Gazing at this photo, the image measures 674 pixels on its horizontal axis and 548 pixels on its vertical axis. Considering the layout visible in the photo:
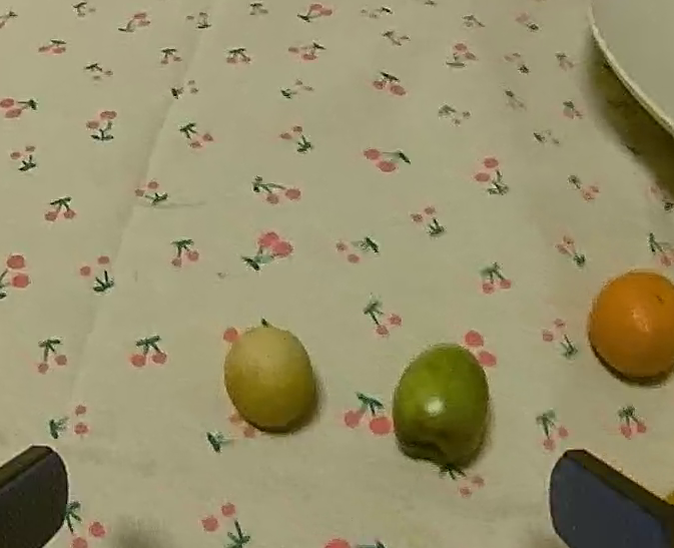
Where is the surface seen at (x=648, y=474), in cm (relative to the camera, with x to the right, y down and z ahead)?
(9.7, 6.2, 21.2)

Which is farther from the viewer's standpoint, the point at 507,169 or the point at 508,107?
the point at 508,107

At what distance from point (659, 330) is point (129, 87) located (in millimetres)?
225

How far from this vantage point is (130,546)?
18.2 cm

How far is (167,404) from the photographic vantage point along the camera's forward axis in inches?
8.30

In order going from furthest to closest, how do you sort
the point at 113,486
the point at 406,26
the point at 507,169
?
the point at 406,26 > the point at 507,169 > the point at 113,486

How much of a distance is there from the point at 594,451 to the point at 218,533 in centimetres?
11.4

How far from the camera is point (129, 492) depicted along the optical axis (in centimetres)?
19.1

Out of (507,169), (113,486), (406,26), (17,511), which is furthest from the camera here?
(406,26)

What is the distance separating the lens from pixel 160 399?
0.211m

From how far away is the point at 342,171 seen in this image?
28.3 cm

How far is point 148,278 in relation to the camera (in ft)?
0.783

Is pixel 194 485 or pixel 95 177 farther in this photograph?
pixel 95 177

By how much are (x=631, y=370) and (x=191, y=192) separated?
0.163 m

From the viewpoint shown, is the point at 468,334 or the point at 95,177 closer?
the point at 468,334

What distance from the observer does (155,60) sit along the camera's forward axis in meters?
0.313

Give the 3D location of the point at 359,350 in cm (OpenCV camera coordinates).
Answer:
(0.7, 2.4, 23.1)

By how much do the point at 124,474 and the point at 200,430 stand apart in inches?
1.00

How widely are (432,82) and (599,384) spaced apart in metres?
0.154

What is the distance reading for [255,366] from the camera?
0.663 feet

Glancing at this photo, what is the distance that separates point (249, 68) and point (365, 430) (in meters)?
0.177

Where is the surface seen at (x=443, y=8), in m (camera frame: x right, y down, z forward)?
(0.055, -0.135, 0.363)

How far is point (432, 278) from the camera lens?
25.3 cm
